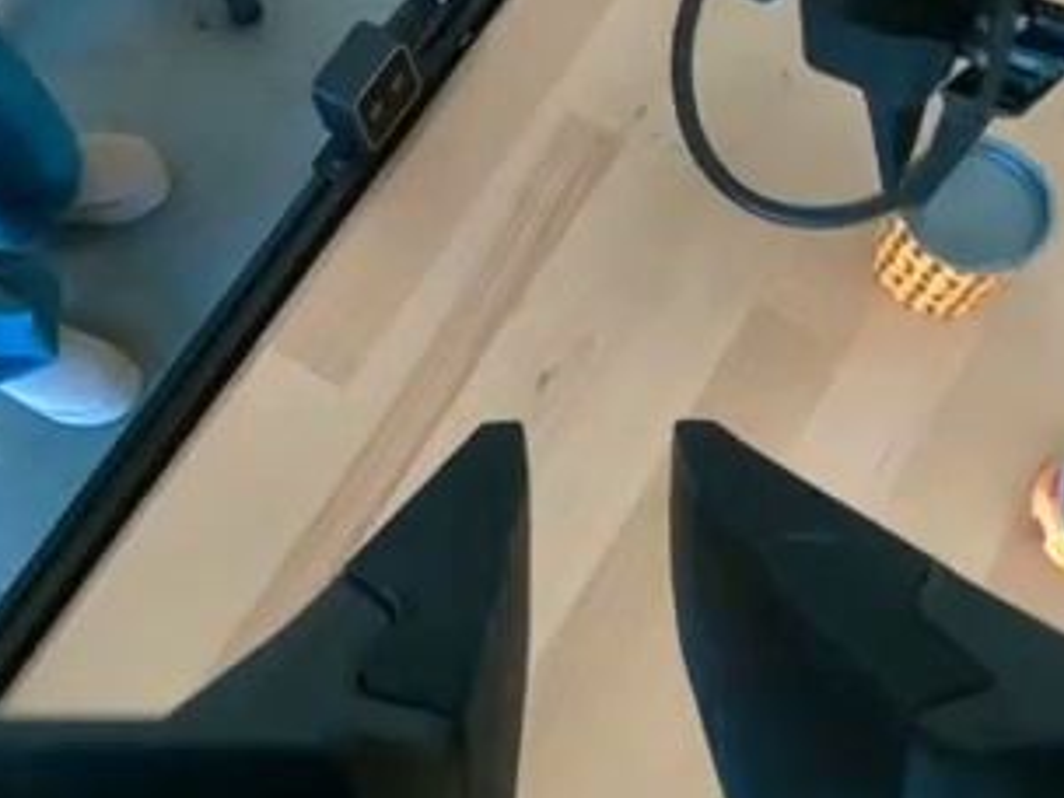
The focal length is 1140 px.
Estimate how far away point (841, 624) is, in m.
0.068
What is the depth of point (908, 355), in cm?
51.6
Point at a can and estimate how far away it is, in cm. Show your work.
Location: (957, 246)
Edge pixels: (893, 299), (1042, 173)
Size in pixels = sqrt((1042 - 893)^2 + (299 - 173)^2) = 195 px
Physical size ≈ 8.3 cm
Distance = focal length * physical size / size in pixels = 1140 * 8.3 / 195 = 48.5 cm
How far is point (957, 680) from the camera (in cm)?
6.0
